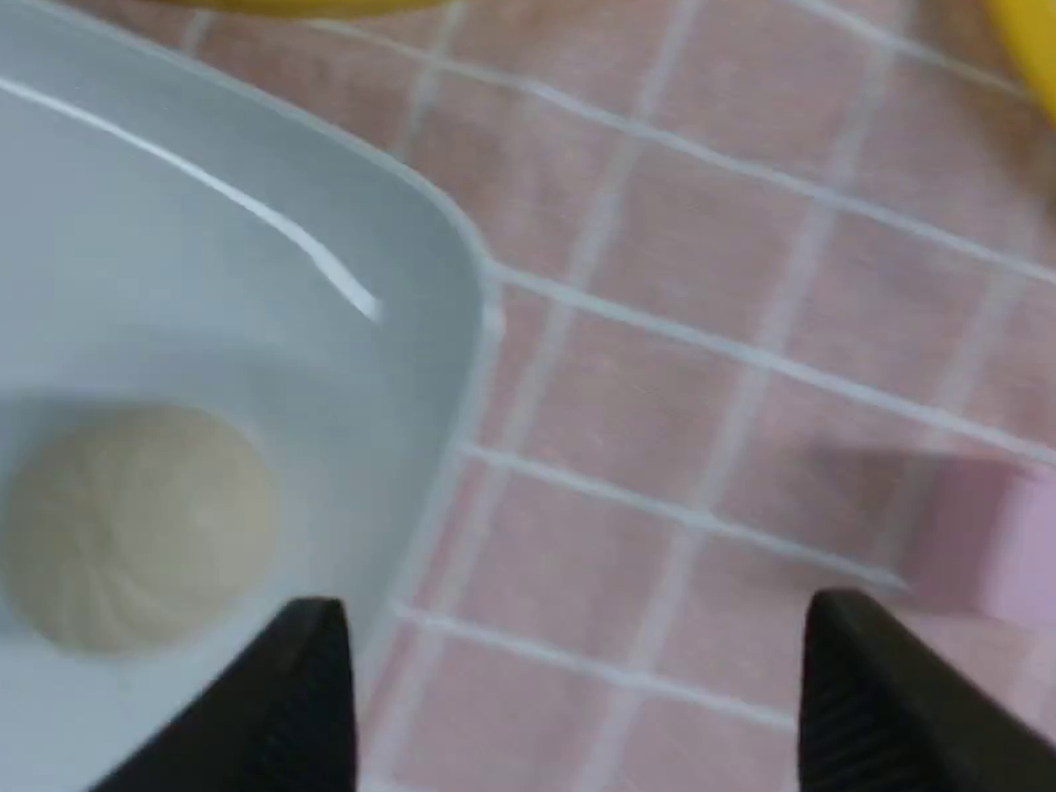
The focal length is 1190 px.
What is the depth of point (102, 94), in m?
0.229
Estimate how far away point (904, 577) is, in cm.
26.6
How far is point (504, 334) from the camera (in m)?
0.252
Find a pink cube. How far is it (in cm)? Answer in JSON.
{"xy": [1028, 552], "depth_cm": 24.2}
